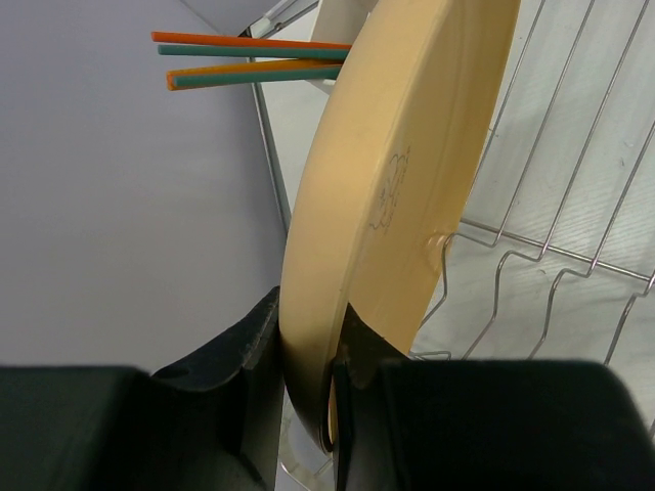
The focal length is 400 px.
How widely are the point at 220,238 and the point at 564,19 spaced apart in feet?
1.03

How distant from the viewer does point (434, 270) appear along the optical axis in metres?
0.24

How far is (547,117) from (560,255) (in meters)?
0.10

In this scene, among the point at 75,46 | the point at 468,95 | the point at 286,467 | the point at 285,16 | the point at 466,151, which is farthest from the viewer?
the point at 285,16

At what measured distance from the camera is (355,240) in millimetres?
81

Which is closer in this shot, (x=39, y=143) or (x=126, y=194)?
(x=39, y=143)

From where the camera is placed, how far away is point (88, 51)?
0.28 m

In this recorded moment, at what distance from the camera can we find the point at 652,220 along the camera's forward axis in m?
0.26

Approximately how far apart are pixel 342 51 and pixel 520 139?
154mm

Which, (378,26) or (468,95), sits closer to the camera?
(378,26)

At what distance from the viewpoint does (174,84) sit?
0.17m

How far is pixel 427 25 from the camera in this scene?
8.0 centimetres

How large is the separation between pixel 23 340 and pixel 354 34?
246 millimetres

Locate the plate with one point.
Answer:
(409, 174)

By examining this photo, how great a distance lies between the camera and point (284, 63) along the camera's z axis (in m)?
0.21

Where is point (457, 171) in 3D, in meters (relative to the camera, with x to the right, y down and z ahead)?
(0.075, -0.045, 0.221)

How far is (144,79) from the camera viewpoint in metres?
0.32

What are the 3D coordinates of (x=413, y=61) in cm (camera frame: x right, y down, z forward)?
(1.8, -3.8, 8.0)
